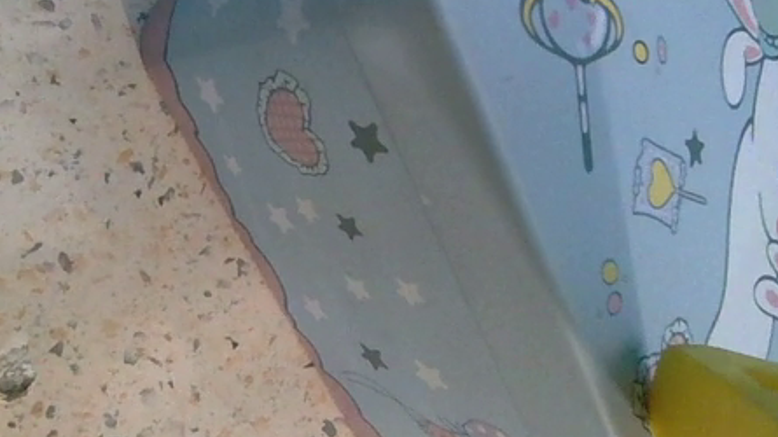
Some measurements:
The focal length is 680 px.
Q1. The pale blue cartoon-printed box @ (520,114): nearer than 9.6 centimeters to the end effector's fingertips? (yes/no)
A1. yes

